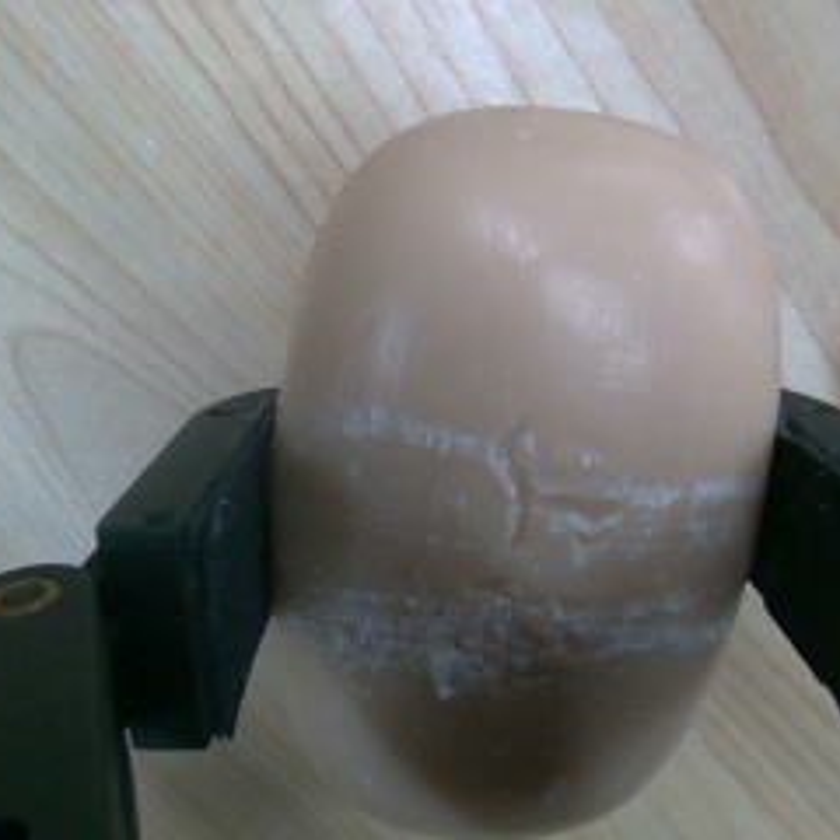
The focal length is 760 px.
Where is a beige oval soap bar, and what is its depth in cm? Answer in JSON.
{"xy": [530, 456], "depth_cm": 7.4}
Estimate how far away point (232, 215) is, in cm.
11.5
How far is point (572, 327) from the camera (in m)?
0.072
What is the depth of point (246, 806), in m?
0.135
